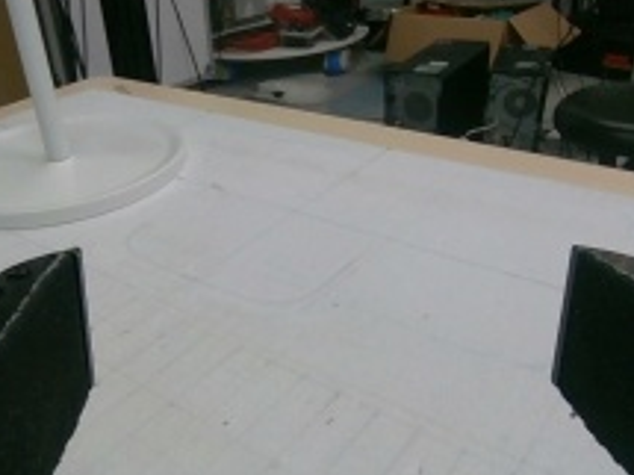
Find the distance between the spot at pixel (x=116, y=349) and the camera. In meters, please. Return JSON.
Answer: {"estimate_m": 0.31}
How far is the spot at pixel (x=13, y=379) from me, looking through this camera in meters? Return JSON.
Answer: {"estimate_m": 0.07}
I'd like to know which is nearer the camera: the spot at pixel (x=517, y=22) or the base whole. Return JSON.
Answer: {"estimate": "base whole"}
